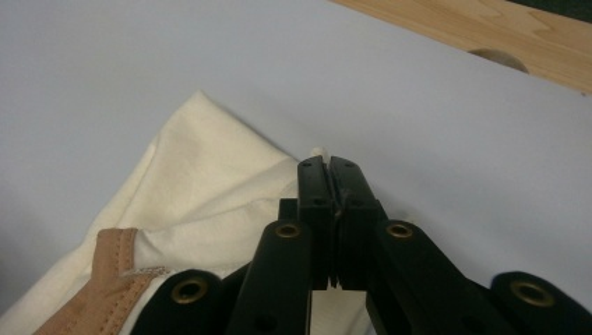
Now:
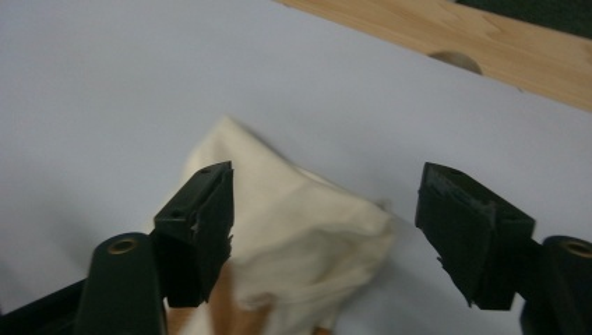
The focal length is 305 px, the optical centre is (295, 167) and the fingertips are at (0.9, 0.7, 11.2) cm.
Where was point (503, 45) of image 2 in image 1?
[554, 45]
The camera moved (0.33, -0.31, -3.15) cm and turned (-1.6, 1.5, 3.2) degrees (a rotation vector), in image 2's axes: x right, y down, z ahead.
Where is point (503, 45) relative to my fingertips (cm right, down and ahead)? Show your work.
Match in image 1: (554, 45)
Lens distortion: small
Without the rotation = (554, 45) rotated by (1.6, -1.5, -3.2) degrees = (536, 24)
Disparity in x = 536 - 503 = 33 px
Pixels from centre = 536 - 295 = 241 px
Depth = (focal length · move right - pixels from centre · move ahead) / disparity = (305 · 0.33 - 241 · (-3.15)) / 33 = (100.65 - (-759.15)) / 33 = 859.8 / 33 = 26.1 cm
Right of the camera ≈ 18.0 cm
Down from the camera ≈ -10.6 cm
Offset = (right, down, depth) - fingertips = (18.0, -10.6, 26.1) - (0.9, 0.7, 11.2) = (17.1, -11.3, 14.9) cm
Would the fingertips close on that exact spot? no
